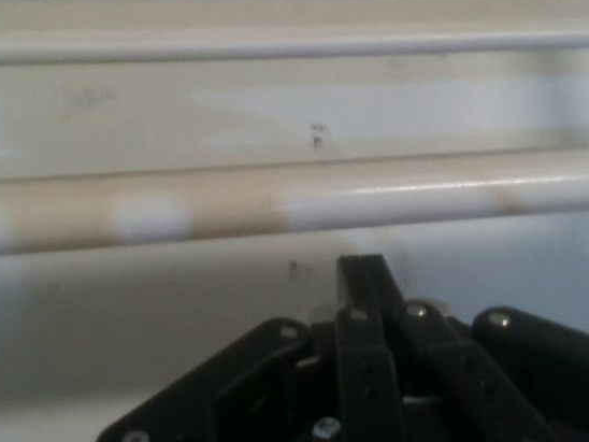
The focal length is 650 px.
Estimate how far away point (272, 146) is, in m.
0.345
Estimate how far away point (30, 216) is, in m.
0.164
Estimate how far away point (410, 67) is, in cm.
38.6
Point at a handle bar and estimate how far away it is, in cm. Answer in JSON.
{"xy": [224, 207], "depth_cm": 17.2}
